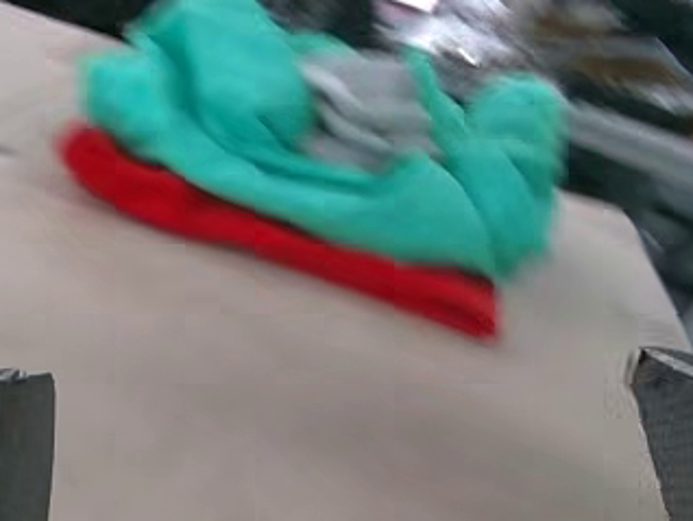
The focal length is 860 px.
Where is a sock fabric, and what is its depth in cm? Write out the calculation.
Pixel: (151, 195)
Edge pixels: (61, 153), (496, 321)
Size in pixels = sqrt((496 - 61)^2 + (321 - 153)^2) = 466 px
Physical size: about 20.4 cm
Distance = focal length * physical size / size in pixels = 860 * 20.4 / 466 = 37.6 cm
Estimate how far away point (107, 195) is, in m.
0.379
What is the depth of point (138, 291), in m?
0.331
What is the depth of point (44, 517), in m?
0.097
